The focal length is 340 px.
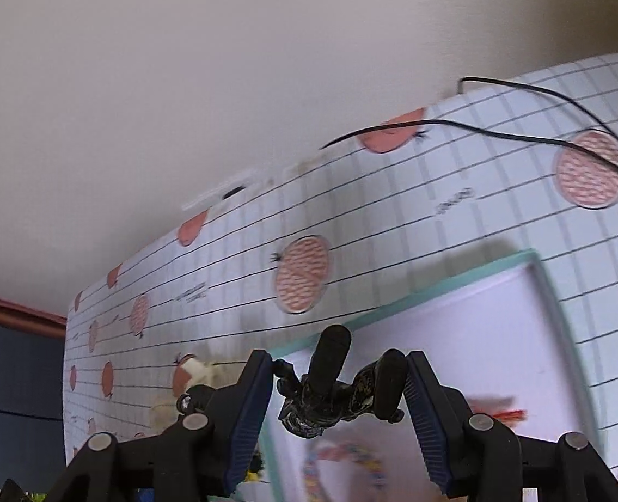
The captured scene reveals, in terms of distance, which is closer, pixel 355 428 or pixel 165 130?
pixel 355 428

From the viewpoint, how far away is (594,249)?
157 millimetres

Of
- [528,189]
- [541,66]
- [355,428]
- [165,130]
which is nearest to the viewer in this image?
[528,189]

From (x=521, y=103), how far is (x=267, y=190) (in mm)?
265

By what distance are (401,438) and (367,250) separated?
14.5 cm

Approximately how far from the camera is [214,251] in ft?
1.279

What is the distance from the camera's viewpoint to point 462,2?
0.224 metres

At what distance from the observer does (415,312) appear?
21.5 cm

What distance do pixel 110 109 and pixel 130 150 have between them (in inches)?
3.17

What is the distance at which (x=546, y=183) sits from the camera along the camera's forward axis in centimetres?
18.9

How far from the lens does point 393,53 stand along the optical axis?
0.962 ft

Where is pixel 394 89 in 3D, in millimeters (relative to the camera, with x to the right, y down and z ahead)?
(92, -182, 336)

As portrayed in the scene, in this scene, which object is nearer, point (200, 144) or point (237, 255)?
point (237, 255)

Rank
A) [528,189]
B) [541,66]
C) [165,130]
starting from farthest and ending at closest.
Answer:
[165,130] > [541,66] > [528,189]

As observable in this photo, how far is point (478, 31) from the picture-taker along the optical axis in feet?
0.819

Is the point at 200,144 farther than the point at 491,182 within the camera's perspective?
Yes

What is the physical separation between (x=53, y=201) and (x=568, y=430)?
2.475ft

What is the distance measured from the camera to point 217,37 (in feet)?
0.897

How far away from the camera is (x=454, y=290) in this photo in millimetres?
197

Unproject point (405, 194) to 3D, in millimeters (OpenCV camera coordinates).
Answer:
(77, -46, 257)

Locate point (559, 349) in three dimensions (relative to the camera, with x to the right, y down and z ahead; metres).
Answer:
(0.150, 0.058, 0.154)

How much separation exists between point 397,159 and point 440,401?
0.228 m

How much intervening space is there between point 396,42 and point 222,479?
35.6 centimetres
